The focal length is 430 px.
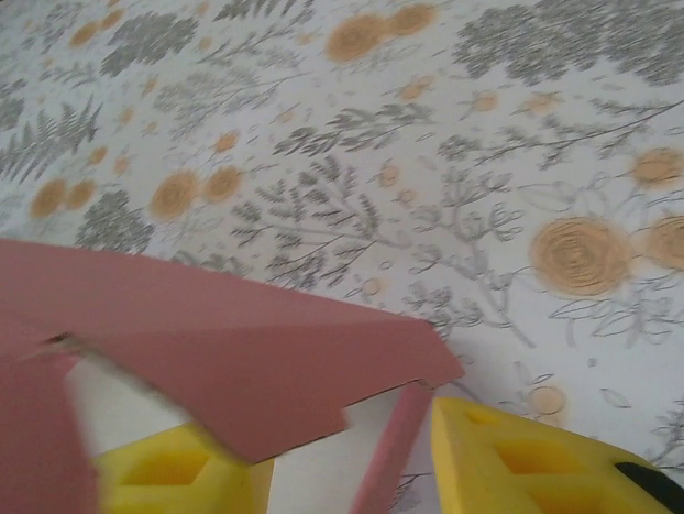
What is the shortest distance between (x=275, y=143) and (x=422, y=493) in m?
0.225

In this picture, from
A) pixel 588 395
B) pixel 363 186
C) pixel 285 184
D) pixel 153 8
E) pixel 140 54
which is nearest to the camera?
pixel 588 395

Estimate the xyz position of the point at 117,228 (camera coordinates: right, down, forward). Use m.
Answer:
(-0.167, -0.021, 0.319)

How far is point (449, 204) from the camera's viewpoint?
22.4 cm

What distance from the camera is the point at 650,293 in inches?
6.79

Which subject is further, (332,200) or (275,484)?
(332,200)

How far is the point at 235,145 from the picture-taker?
30.8 centimetres

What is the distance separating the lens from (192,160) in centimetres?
31.9

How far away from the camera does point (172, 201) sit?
30.8 centimetres

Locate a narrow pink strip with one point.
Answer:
(386, 454)

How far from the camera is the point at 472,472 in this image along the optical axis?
66 millimetres

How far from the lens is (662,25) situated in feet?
0.723

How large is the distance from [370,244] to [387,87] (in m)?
0.113

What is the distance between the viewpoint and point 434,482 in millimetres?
174

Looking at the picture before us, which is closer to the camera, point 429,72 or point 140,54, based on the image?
point 429,72

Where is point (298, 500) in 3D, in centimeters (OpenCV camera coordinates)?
(-1.9, 10.8, 19.1)

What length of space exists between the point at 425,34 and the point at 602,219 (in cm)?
17.2

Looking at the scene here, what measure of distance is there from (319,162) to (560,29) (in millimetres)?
161
